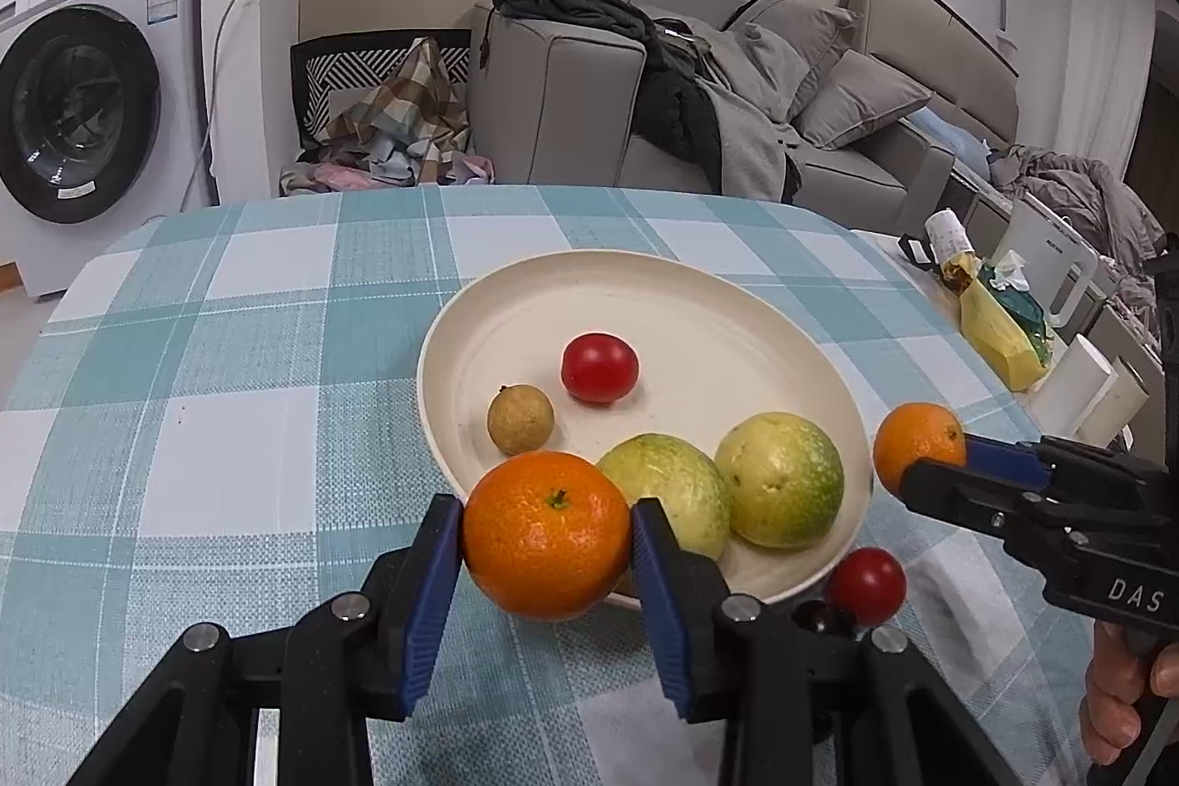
Which way would a fan aimed from the dark fruit located at (x=814, y=615) at the small brown fruit located at (x=520, y=419) push the air, left or right as seen by the camera? left
To crop the dark fruit located at (x=814, y=615) out of this picture while leaving the red tomato located at (x=599, y=368) in, which edge, left or right, should the crop come from? right
Which half of a non-mirrored copy of this photo contains the part of the teal checked cloth located at (x=228, y=372), left or right? left
